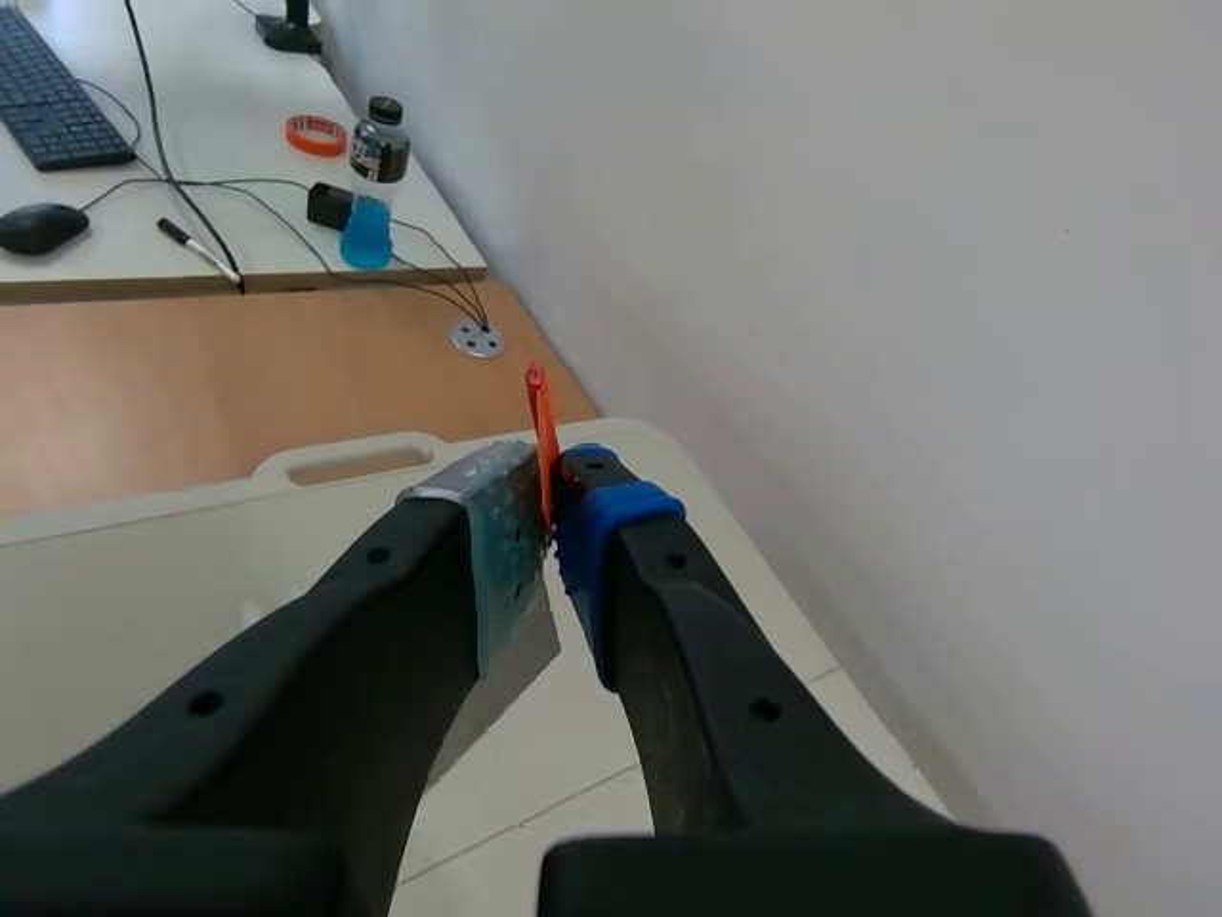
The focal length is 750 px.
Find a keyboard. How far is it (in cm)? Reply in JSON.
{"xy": [58, 125], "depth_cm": 95.8}
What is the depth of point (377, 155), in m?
0.898
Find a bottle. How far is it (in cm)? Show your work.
Location: (379, 151)
Opposite edges: (363, 267), (387, 97)
Span in pixels = sqrt((387 - 363)**2 + (267 - 97)**2) = 172 px
Physical span ~ 22.3 cm
Distance = focal length * physical span / span in pixels = 750 * 22.3 / 172 = 97.2 cm
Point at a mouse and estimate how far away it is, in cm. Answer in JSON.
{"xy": [41, 228], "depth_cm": 82.4}
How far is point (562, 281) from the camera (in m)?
0.997
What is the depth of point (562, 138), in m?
0.935
